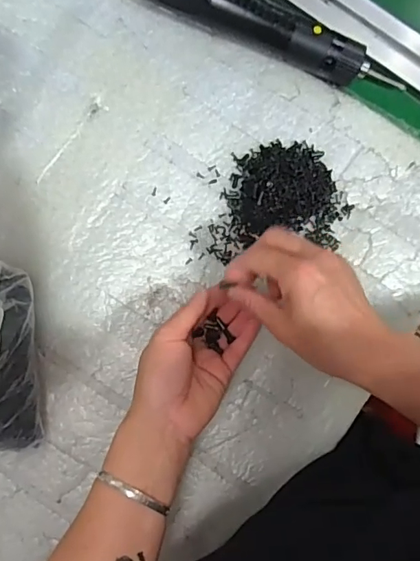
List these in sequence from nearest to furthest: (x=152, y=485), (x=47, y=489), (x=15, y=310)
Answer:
1. (x=152, y=485)
2. (x=15, y=310)
3. (x=47, y=489)

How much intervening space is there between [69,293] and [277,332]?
0.19 metres

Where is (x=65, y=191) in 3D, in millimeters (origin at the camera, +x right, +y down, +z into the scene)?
(-129, -78, 432)

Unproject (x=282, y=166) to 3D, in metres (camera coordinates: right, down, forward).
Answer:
(0.061, -0.096, 0.429)

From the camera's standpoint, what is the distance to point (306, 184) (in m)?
0.43

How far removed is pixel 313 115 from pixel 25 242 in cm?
27.6

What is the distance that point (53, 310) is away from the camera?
42.6cm

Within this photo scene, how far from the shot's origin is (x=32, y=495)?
414 millimetres

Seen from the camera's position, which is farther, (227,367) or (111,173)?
(111,173)

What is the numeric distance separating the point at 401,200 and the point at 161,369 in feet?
0.85

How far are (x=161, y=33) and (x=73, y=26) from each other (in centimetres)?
7.9

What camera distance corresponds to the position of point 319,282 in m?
0.33

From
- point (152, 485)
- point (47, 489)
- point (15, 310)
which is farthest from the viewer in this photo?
point (47, 489)

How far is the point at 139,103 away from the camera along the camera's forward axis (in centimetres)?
43.7

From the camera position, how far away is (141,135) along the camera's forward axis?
435mm

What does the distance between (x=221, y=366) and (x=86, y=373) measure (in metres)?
0.12

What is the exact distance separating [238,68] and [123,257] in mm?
192

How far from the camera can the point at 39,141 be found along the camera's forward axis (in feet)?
1.43

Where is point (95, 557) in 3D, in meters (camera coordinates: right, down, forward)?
(-0.074, 0.179, 0.298)

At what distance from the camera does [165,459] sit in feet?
1.07

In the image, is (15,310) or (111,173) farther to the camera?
(111,173)

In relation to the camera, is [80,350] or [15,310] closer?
[15,310]

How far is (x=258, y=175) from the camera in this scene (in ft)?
1.41
